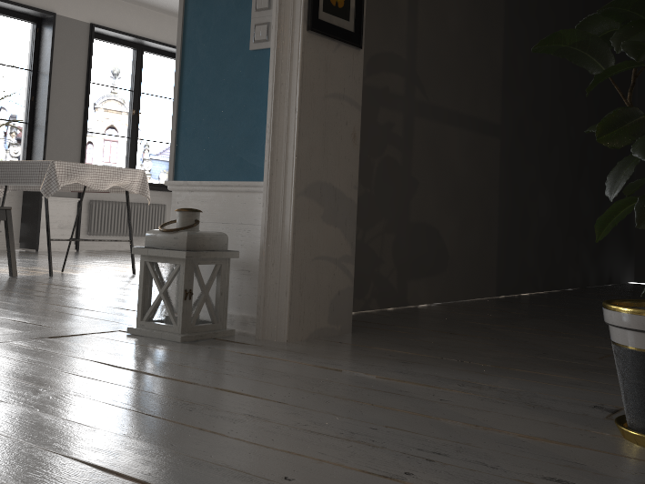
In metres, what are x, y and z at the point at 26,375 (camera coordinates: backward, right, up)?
(-2.24, -0.80, -0.36)

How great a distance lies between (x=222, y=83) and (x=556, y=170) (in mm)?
3803

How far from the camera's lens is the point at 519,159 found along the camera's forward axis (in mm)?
5758

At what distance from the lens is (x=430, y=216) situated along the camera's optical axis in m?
4.75

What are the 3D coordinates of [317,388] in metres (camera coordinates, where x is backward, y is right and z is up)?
(-2.24, -0.01, -0.39)

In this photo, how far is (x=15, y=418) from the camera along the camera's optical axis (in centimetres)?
177

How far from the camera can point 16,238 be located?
8.91 metres

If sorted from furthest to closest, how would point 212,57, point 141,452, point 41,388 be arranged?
point 212,57 → point 41,388 → point 141,452

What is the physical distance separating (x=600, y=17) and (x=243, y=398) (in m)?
1.39

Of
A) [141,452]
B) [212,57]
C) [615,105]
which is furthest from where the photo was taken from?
[615,105]

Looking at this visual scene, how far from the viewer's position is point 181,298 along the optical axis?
2932mm

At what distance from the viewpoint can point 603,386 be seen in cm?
245

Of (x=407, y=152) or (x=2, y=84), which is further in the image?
(x=2, y=84)

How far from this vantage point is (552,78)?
6.22 metres

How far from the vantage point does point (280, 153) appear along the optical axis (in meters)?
3.05

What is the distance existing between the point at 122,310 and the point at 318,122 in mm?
1377

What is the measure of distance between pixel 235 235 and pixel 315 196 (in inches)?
14.5

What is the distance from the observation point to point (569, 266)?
6.64 meters

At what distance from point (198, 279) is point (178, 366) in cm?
59

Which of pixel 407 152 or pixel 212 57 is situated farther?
pixel 407 152

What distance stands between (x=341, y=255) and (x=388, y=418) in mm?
1395

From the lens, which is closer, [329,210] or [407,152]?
[329,210]

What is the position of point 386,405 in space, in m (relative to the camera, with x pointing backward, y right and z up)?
(-2.06, 0.16, -0.40)
